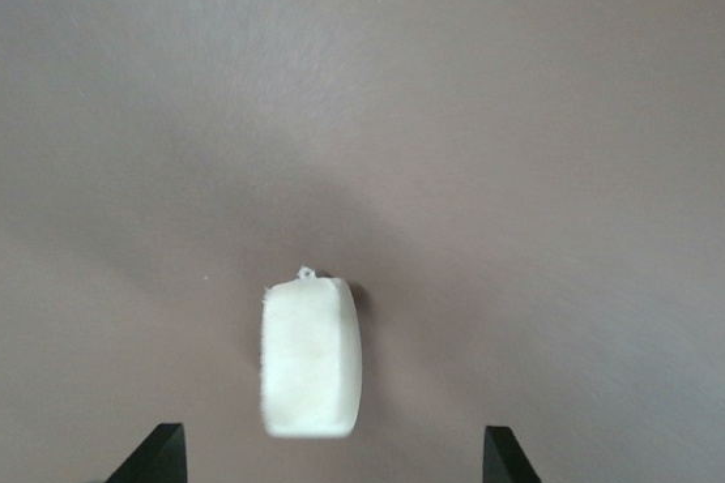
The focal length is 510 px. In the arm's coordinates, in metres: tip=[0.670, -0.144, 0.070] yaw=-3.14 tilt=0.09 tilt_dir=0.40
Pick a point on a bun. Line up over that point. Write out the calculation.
Bun: at (312, 357)
Where the gripper would land: (350, 401)
Error right in the image: about -0.015 m
Error up in the image: about 0.019 m
Image right, in the arm's axes = (cos(yaw), sin(yaw)) = (cos(-3.14), sin(-3.14)) = (-1.000, -0.002)
Image up, in the arm's axes = (-sin(yaw), cos(yaw)) = (0.002, -1.000)
Move = error right * image right + error up * image up = -0.015 * (-1.000, -0.002) + 0.019 * (0.002, -1.000) = (0.015, -0.019) m
New position = tip + move = (0.670, -0.144) + (0.015, -0.019) = (0.685, -0.163) m
Length of the move = sqrt(0.015^2 + (-0.019)^2) = 0.024 m
Lined up already (within 0.02 m)? 0.024 >= 0.02, so no
